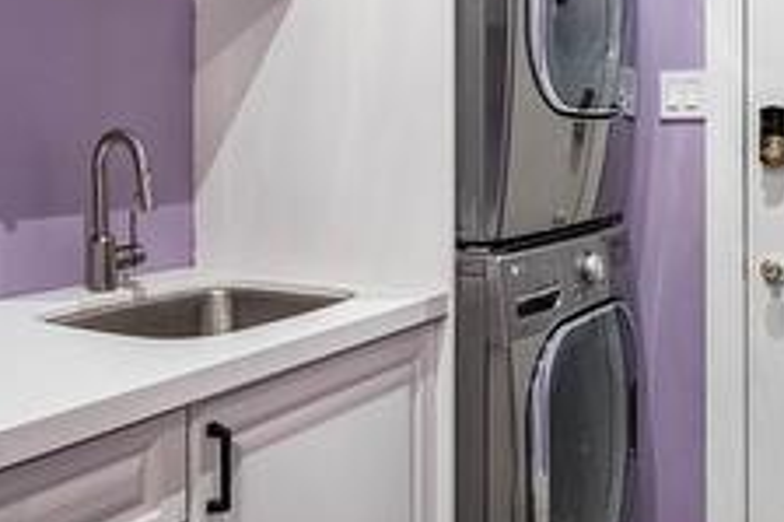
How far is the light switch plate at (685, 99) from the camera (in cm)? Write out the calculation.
Opposite edges: (682, 69), (682, 122)
True span ≈ 13.7 cm
Span in the image = 122 - 69 = 53 px
Focal length ≈ 920 px
Depth = focal length · true span / span in the image = 920 · 13.7 / 53 = 237.8 cm
